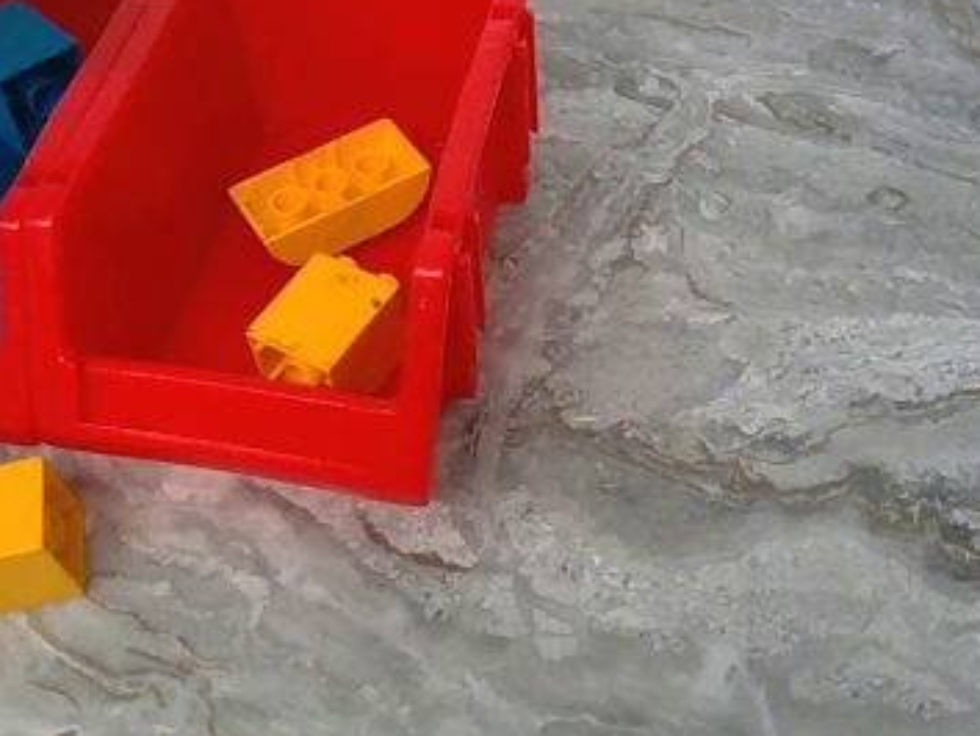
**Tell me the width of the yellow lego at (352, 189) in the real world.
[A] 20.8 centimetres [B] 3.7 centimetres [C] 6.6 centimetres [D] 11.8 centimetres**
[B] 3.7 centimetres

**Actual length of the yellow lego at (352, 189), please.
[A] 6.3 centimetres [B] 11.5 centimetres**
[A] 6.3 centimetres

